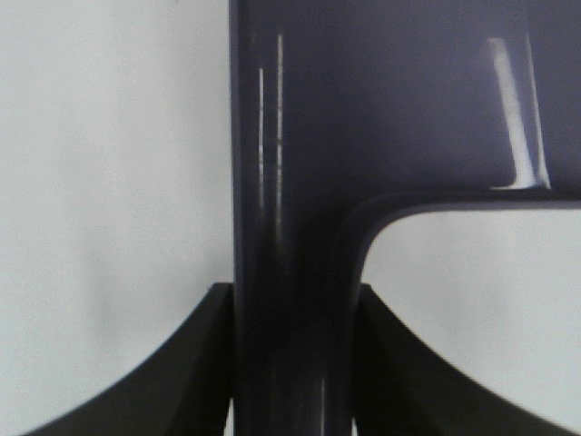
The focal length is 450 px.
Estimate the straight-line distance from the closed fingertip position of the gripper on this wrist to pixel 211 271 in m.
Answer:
0.072

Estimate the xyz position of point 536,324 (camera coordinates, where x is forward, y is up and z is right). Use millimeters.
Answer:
(196, -55, 107)

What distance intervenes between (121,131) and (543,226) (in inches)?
7.25

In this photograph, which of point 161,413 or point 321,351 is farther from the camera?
point 321,351

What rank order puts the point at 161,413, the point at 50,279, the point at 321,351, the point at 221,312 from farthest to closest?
the point at 50,279
the point at 321,351
the point at 221,312
the point at 161,413

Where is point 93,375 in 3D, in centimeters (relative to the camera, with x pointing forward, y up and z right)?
(18.1, -7.1, -7.8)

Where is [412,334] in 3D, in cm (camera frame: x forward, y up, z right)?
(9.1, -2.8, 2.5)

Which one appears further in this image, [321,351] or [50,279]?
[50,279]

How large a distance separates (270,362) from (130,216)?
0.093 metres

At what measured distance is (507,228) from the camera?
0.642 feet

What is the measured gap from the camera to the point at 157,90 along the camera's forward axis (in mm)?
187

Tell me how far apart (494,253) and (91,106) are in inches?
7.11

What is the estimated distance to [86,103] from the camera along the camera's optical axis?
0.184 metres

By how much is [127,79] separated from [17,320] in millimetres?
106

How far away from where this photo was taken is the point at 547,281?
0.197 m

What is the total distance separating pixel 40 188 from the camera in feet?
0.596

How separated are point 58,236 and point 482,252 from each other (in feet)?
0.580

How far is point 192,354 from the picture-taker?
0.272 feet

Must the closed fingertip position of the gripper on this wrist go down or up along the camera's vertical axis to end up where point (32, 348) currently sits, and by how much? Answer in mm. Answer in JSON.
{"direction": "down", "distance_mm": 28}

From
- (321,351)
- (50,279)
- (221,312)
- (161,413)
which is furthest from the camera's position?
(50,279)

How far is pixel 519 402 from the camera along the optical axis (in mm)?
194

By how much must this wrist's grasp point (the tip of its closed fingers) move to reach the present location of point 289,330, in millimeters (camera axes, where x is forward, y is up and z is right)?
(5, -5, 0)

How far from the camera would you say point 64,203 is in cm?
18.2

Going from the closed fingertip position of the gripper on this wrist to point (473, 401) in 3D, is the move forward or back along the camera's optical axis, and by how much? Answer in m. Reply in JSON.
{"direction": "back", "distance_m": 0.053}

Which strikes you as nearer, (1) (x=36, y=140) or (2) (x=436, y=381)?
(2) (x=436, y=381)

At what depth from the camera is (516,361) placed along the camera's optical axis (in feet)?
0.638

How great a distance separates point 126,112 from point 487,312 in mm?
174
